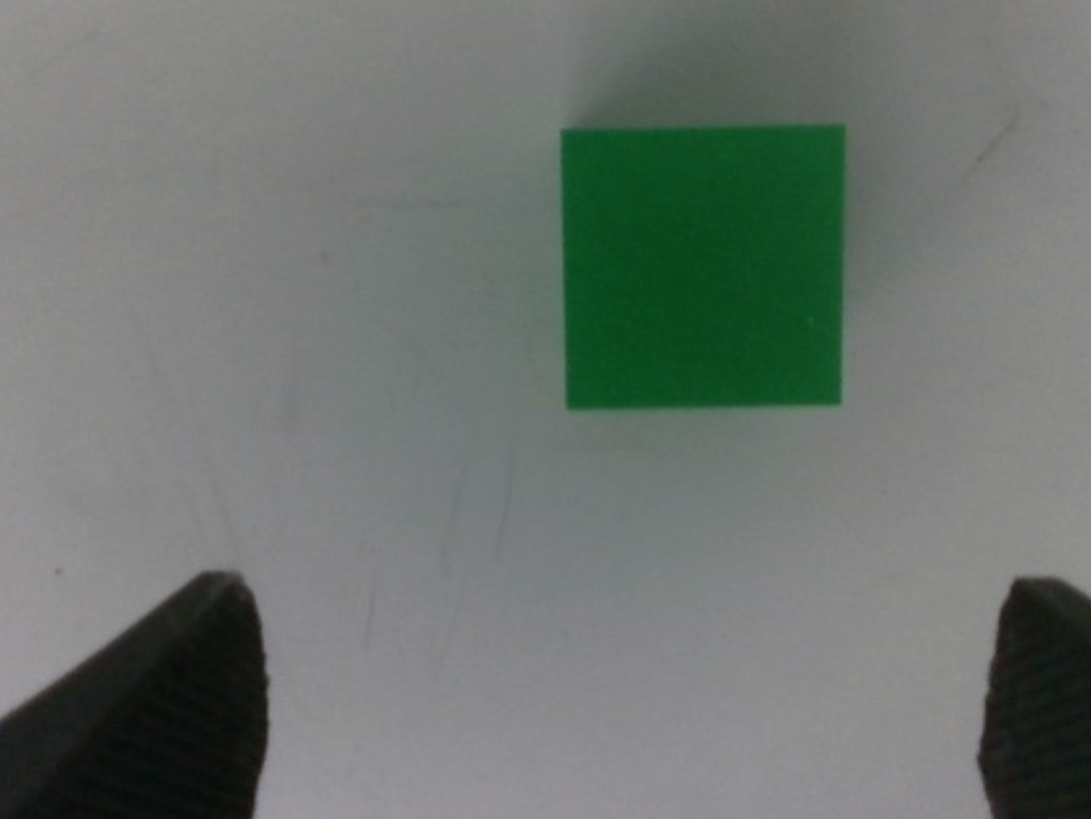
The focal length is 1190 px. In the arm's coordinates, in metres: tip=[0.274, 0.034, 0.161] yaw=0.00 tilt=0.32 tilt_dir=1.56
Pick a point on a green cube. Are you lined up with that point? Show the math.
Green cube: at (701, 207)
Spot straight below the gripper: (588, 482)
Error right in the image ≈ 0.018 m
Error up in the image ≈ 0.053 m
Image right, in the arm's axes = (cos(yaw), sin(yaw)) = (cos(0.00), sin(0.00)) = (1.000, 0.000)
Image up, in the arm's axes = (-sin(yaw), cos(yaw)) = (0.000, 1.000)
Move = error right * image right + error up * image up = 0.018 * (1.000, 0.000) + 0.053 * (0.000, 1.000) = (0.018, 0.053) m
Target = tip + move = (0.274, 0.034) + (0.018, 0.053) = (0.292, 0.087) m
Length of the move = sqrt(0.018^2 + 0.053^2) = 0.056 m
Lined up (within 0.02 m)? 0.056 >= 0.02, so no
